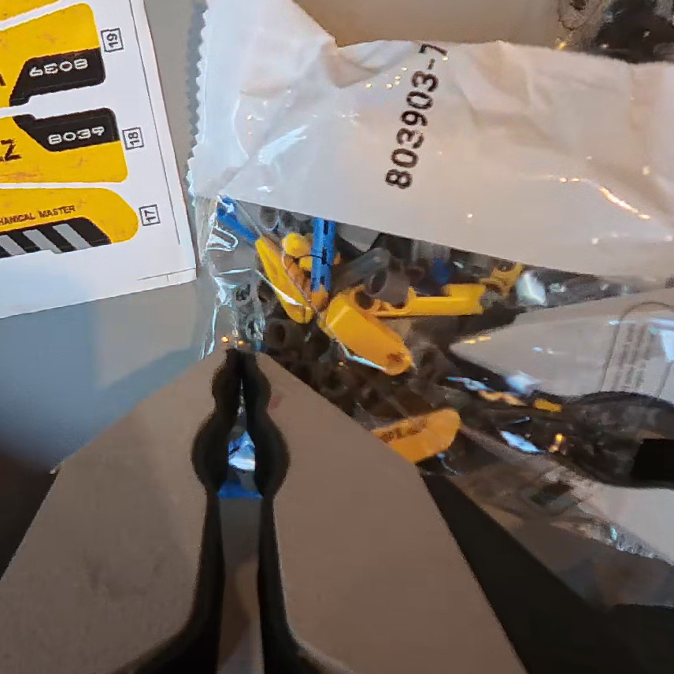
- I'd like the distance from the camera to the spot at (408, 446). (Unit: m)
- 0.150 meters.
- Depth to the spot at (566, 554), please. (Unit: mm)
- Estimated at 202 millimeters.
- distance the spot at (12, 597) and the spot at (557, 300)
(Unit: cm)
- About 12.3 centimeters apart.
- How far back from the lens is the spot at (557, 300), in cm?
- It's about 14.8 centimeters away.
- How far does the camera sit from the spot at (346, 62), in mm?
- 143 millimeters or so.
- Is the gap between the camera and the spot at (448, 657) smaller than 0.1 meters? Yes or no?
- Yes
